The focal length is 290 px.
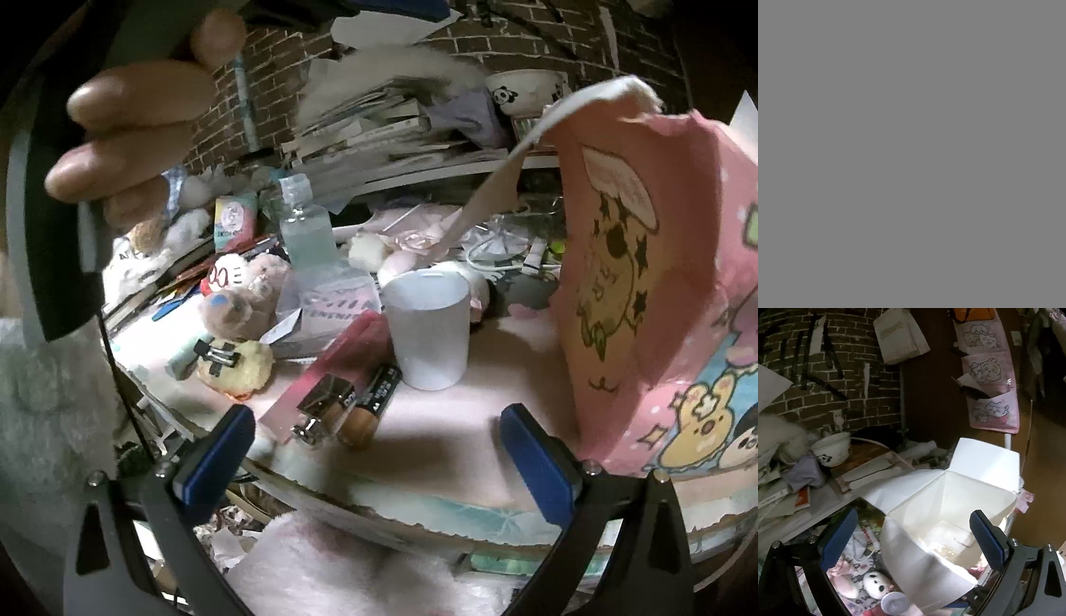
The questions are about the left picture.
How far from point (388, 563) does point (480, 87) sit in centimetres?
57.7

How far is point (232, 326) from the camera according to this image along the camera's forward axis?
0.634ft

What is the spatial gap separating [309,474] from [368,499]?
0.031m

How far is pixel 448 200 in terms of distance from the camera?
0.362 m

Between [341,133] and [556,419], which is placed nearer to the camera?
[556,419]

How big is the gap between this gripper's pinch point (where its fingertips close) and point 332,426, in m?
0.027

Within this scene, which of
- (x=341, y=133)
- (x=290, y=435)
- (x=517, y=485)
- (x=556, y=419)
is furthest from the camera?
(x=341, y=133)

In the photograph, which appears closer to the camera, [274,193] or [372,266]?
[372,266]

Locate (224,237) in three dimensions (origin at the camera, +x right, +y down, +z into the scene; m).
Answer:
(-0.237, -0.128, 0.388)

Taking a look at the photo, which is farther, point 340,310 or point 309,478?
point 340,310

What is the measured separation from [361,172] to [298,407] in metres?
0.316

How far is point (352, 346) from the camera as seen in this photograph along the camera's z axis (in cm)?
16.3

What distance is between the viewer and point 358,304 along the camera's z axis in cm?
23.0

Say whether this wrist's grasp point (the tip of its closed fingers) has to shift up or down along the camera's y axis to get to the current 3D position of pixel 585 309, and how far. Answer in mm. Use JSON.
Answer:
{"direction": "up", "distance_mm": 43}

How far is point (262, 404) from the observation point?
0.516ft

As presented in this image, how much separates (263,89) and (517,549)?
1.020 meters

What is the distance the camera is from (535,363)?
14.6cm

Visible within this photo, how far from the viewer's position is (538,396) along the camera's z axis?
128mm

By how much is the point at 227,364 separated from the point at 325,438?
76mm

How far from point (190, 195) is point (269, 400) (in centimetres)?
38.3

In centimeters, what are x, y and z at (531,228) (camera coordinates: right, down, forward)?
(17.4, -10.4, 28.6)

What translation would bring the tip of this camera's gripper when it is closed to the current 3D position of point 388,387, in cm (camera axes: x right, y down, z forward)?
(0.4, -0.3, 1.5)

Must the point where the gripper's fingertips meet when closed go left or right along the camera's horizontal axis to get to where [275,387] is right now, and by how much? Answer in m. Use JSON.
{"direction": "left", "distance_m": 0.065}

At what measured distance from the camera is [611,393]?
0.080 metres

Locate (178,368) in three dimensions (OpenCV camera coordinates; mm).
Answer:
(-160, 37, 189)

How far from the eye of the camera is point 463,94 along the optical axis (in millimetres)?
297

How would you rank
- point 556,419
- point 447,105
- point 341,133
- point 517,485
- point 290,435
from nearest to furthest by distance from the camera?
point 517,485 → point 556,419 → point 290,435 → point 447,105 → point 341,133
